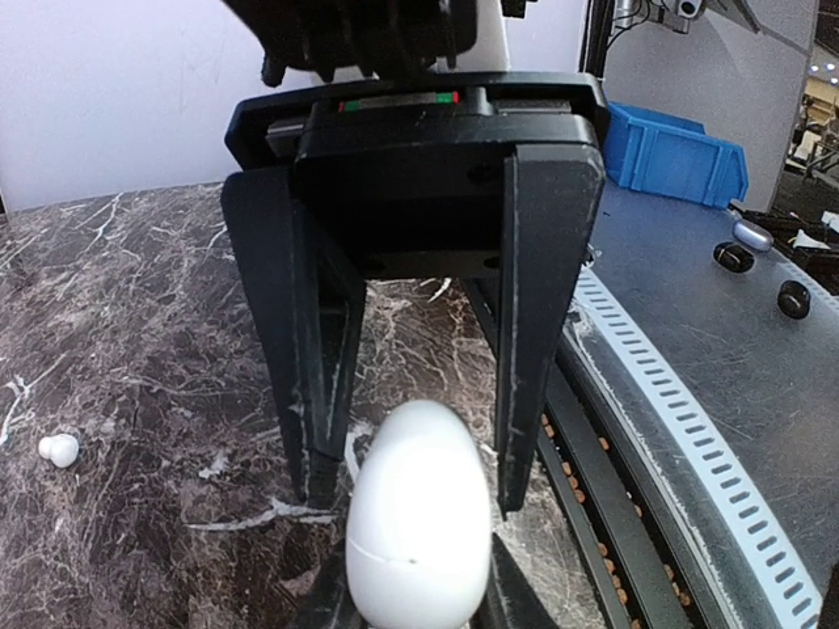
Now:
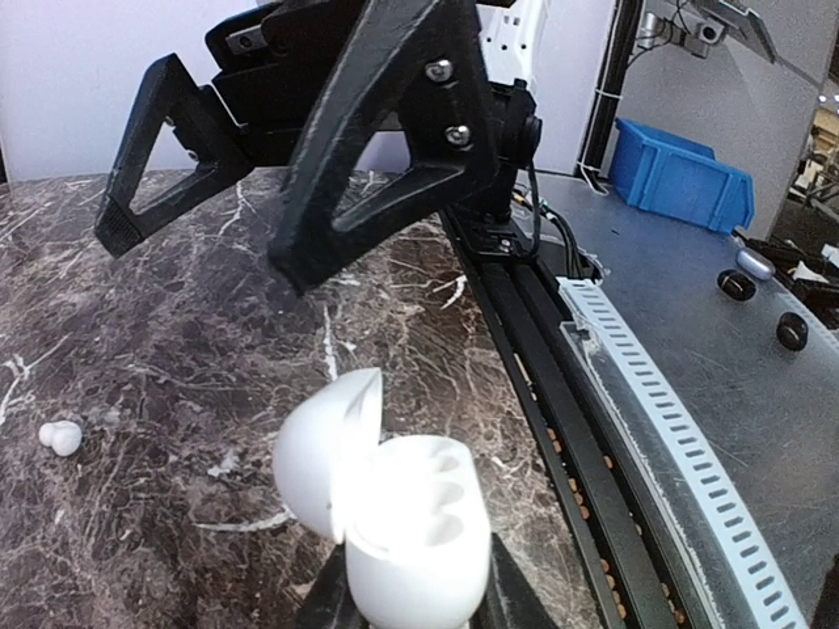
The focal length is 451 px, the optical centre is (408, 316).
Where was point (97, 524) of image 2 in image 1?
[94, 530]
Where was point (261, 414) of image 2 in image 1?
[250, 416]
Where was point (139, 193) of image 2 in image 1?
[132, 213]
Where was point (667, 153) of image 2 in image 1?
[655, 131]
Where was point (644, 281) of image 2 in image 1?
[637, 260]
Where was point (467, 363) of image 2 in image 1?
[455, 353]
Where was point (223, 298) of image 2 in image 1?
[213, 307]
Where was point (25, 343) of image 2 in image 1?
[25, 364]
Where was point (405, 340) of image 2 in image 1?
[392, 334]
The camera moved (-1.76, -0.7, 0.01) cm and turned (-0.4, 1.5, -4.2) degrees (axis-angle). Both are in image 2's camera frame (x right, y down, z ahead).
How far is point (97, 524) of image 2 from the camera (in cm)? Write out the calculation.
Same point in image 1: (94, 530)
Lens distortion: too large to triangulate
Depth: about 16.3 cm
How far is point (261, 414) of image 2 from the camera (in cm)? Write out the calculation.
Same point in image 1: (250, 416)
Lens distortion: too large to triangulate
Depth: about 23.8 cm
